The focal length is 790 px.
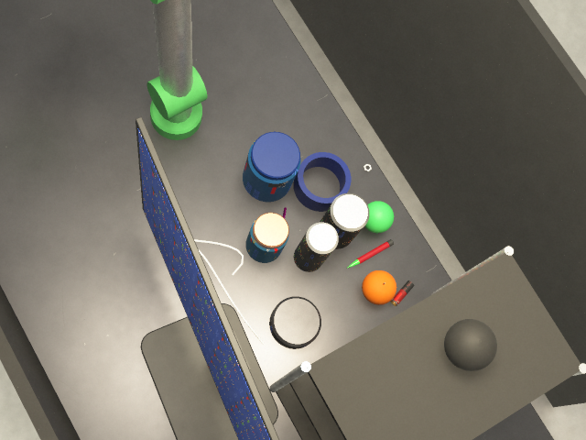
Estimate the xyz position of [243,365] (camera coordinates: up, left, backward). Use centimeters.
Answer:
(-15.8, 5.4, -85.6)

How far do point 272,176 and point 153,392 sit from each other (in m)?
0.402

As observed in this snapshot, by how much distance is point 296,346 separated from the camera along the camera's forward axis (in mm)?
1304

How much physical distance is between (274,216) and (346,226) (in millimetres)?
119

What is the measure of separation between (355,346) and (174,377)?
1.255ft

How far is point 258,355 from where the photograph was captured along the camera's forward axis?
52.04 inches

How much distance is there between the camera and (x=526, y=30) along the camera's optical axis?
1.432m

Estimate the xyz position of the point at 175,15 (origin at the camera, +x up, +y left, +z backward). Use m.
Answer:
(0.283, 0.163, -1.084)

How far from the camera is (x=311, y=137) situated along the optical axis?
1.453m

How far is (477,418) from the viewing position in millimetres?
1028

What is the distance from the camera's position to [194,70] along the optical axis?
4.265ft

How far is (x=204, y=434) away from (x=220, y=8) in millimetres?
786

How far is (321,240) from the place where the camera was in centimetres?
125.6

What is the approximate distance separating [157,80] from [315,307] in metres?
0.459

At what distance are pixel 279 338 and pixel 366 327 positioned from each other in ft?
0.532

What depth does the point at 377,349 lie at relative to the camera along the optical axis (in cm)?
103.3

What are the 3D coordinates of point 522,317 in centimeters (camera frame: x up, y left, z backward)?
(-13.3, -31.2, -107.8)

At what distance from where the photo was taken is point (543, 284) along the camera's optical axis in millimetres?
1791
